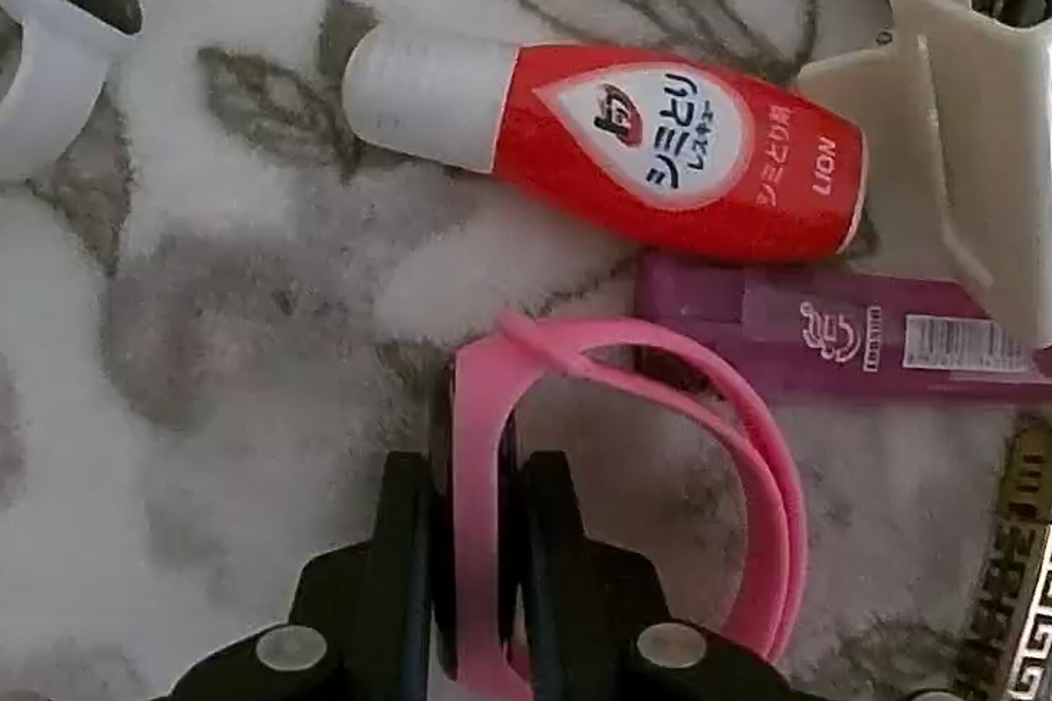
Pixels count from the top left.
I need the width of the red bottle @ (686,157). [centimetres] About 2.5 centimetres
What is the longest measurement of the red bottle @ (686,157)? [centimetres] About 7.5 centimetres
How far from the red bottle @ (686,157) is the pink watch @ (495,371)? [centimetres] About 3.8 centimetres
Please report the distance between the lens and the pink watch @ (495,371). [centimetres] About 11.3 centimetres
